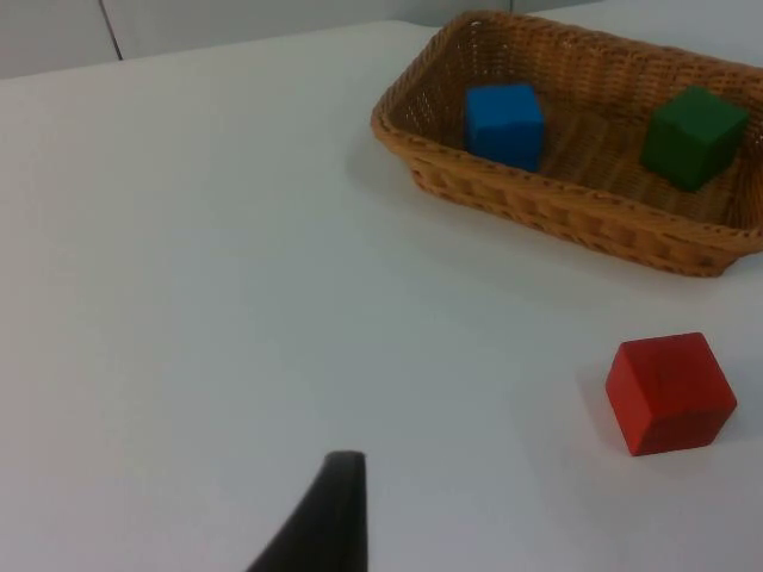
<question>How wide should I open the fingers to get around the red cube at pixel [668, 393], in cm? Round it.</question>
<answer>7cm</answer>
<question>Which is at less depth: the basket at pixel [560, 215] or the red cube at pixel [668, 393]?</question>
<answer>the red cube</answer>
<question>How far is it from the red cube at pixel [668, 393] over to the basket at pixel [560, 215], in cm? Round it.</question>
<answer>16cm</answer>
